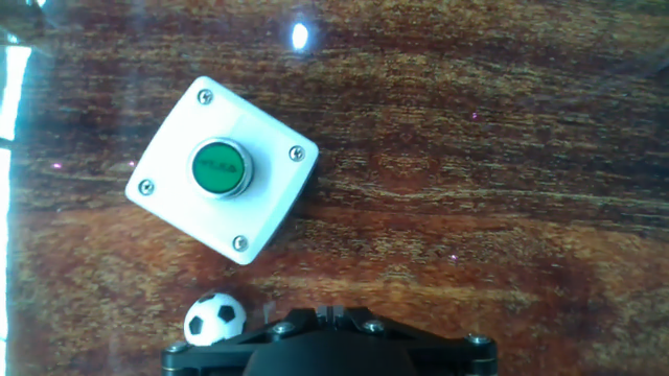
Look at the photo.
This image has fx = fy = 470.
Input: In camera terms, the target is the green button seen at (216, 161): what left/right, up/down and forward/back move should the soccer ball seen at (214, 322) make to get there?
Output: 1.3 cm right; 8.8 cm up; 4.7 cm back.
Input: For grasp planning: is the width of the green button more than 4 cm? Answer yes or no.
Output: No.
